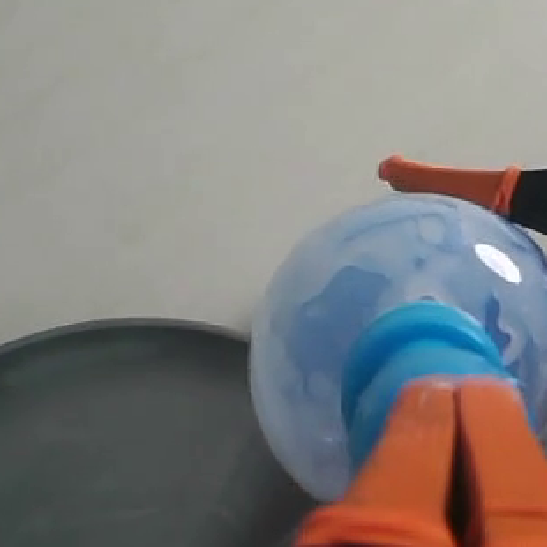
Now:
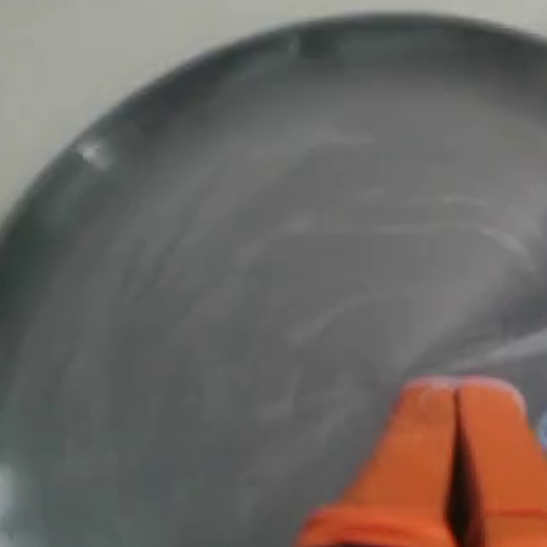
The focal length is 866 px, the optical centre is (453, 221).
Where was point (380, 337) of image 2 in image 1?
out of view
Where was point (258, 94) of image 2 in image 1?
out of view
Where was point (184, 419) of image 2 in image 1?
out of view
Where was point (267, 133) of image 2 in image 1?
out of view
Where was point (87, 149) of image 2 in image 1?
out of view
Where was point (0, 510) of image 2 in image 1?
out of view
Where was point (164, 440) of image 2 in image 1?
out of view
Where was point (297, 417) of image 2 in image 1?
out of view
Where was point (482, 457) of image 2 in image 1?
on the gripper
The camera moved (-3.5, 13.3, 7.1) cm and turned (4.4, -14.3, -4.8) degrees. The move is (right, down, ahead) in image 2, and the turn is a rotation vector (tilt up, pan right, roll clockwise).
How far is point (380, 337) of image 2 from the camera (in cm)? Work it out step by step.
Match in image 1: out of view, so can't triangulate
Depth by eye ≈ 27.2 cm
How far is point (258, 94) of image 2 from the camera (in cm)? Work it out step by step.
Match in image 1: out of view, so can't triangulate
Depth by eye ≈ 29.8 cm
